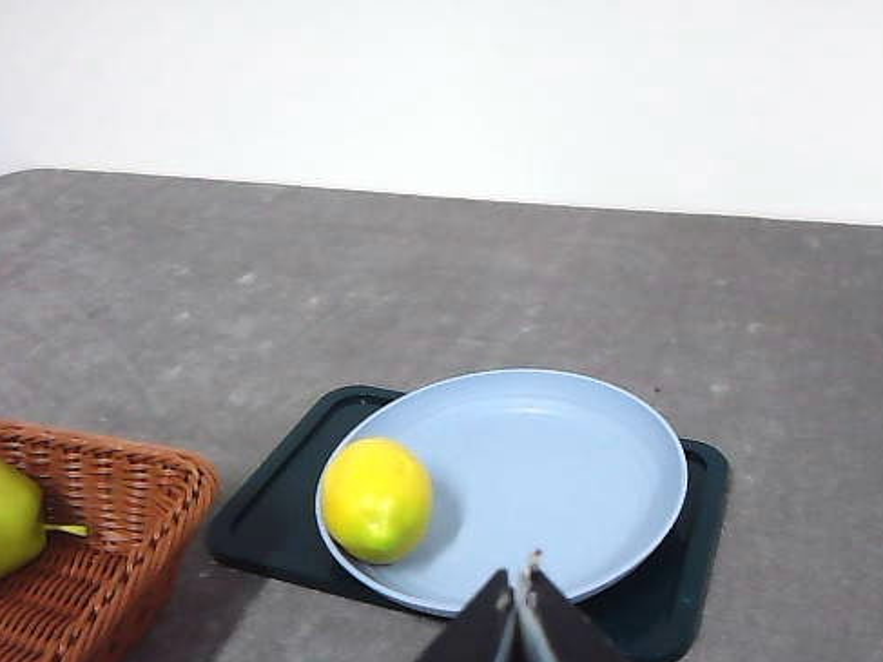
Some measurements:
Side to side, the width of the lemon at (378,488) is about 5.3 cm.
Straight-line distance, the basket at (71,593) to the light blue plate at (553,463): 26.1 cm.
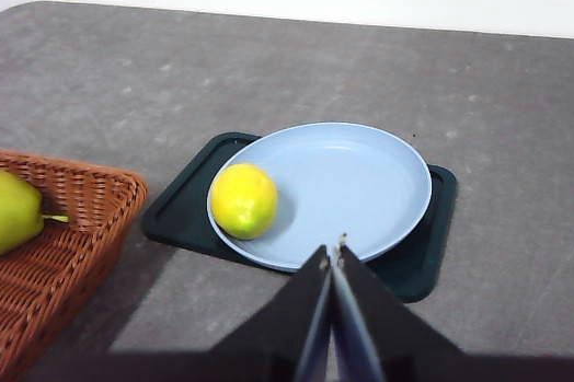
Straight-line distance, the light blue plate at (352,180) to the basket at (81,256): 23.8 cm.
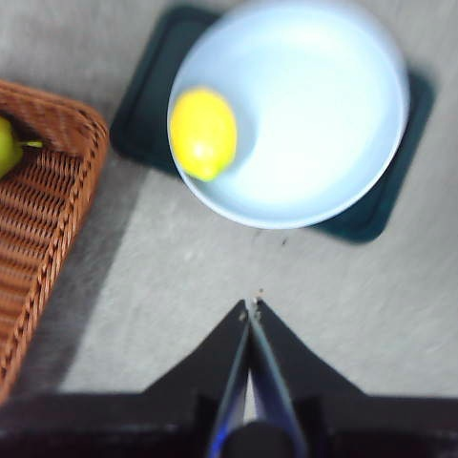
Straight-line distance, the lemon at (201,123) to the black tray at (138,133): 9.5 cm.
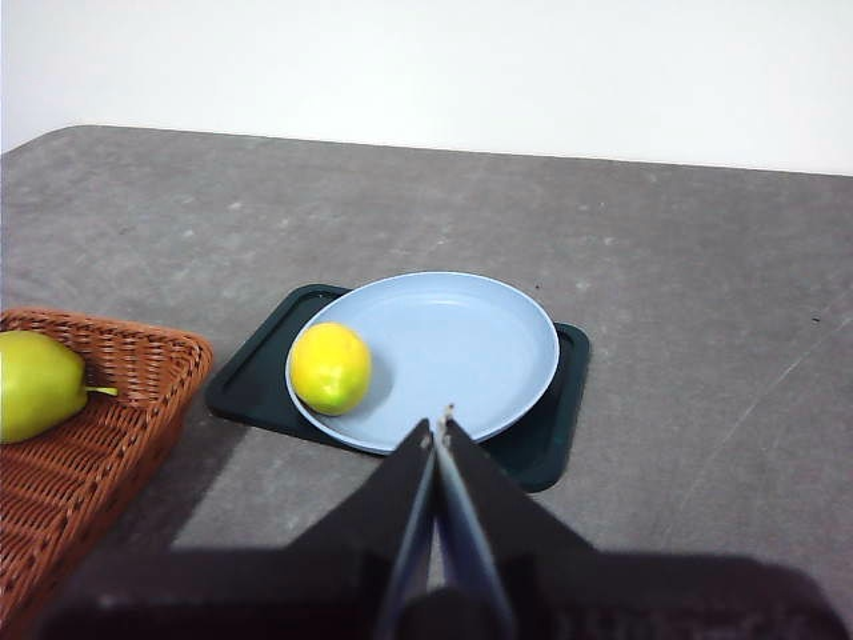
Straight-line distance, the basket at (99,479) to the light blue plate at (460,340): 26.0 cm.
